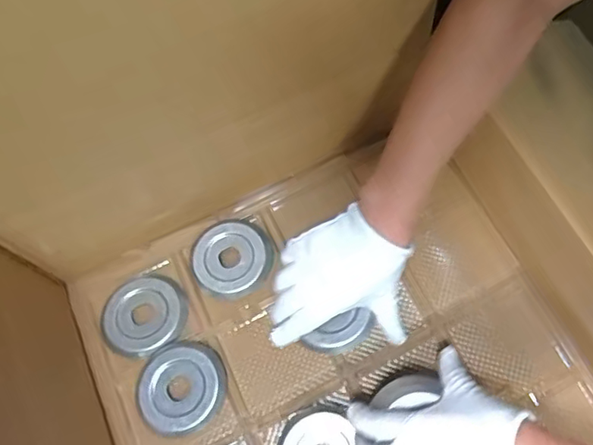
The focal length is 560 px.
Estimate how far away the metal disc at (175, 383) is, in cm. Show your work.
Edge pixels: (180, 342), (180, 435)
True span ≈ 8.8 cm
Span in pixels = 435 - 342 = 93 px
Distance from the camera = focal length · true span / span in pixels = 560 · 8.8 / 93 = 53.0 cm
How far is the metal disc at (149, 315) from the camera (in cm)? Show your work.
Edge pixels: (101, 315), (187, 315)
True span ≈ 8.6 cm
Span in pixels = 187 - 101 = 86 px
Distance from the camera = focal length · true span / span in pixels = 560 · 8.6 / 86 = 56.0 cm
